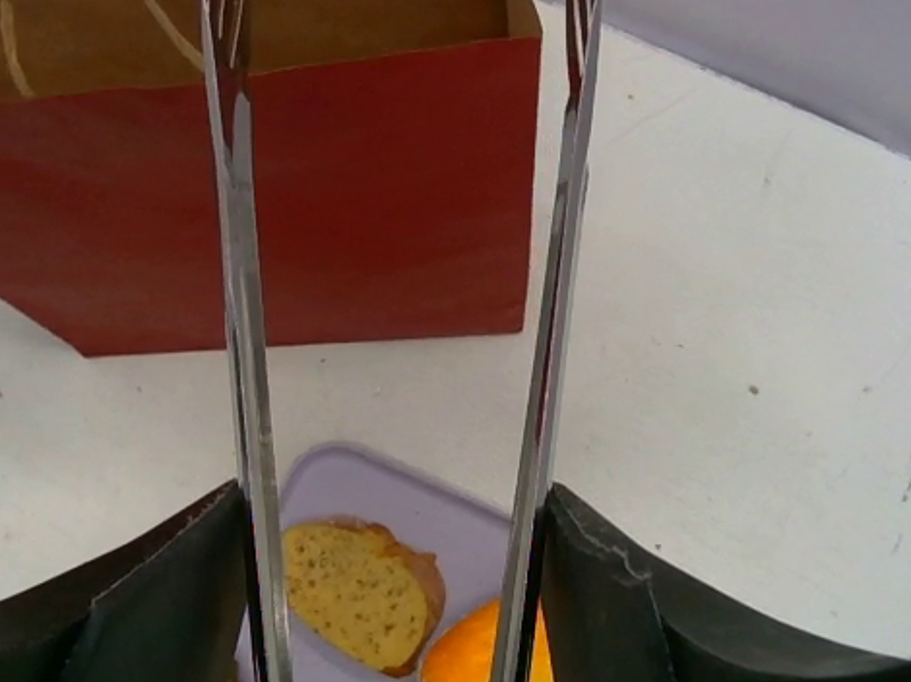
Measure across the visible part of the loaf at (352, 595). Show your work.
True size ≈ 7.5 cm
Edge pixels: (328, 641), (386, 531)
Apparent size = √((386 − 328)² + (641 − 531)²) = 124 px
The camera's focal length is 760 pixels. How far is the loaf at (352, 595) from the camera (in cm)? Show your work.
Distance from the camera = focal length × true size ÷ apparent size = 760 × 7.5 ÷ 124 = 46.0 cm
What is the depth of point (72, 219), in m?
0.372
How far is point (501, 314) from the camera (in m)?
0.485
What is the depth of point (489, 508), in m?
0.487
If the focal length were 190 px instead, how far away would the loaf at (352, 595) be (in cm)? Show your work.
Distance from the camera = focal length × true size ÷ apparent size = 190 × 7.5 ÷ 124 = 11.5 cm
